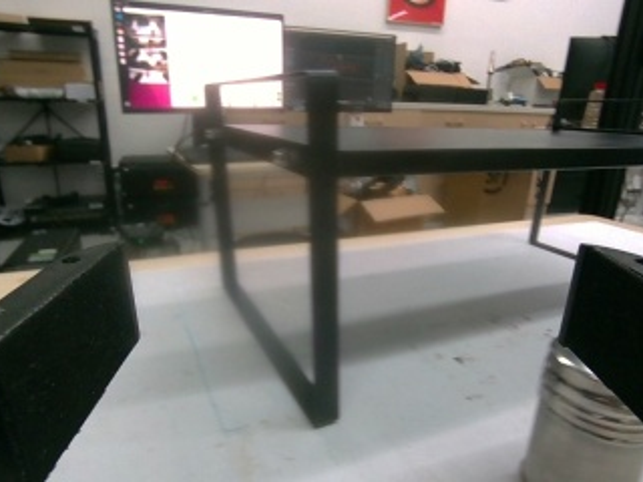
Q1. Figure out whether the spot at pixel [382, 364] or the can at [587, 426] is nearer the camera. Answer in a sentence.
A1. The can at [587, 426] and the spot at pixel [382, 364] differ in depth, and the closer of them is the can at [587, 426].

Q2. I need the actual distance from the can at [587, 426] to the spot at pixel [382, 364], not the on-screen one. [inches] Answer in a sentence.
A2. The actual distance between the can at [587, 426] and the spot at pixel [382, 364] is close to 6 in.

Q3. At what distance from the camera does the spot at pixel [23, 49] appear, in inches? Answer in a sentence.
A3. The distance from the camera to the spot at pixel [23, 49] is 101 in.

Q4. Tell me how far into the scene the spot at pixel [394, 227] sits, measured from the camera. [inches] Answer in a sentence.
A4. The estimated depth of the spot at pixel [394, 227] from the camera is 98 in.

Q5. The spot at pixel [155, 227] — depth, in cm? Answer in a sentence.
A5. Measured from the camera, the spot at pixel [155, 227] is 164 cm away.

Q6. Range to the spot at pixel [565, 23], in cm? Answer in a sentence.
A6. The spot at pixel [565, 23] appears at a camera distance of 362 cm.

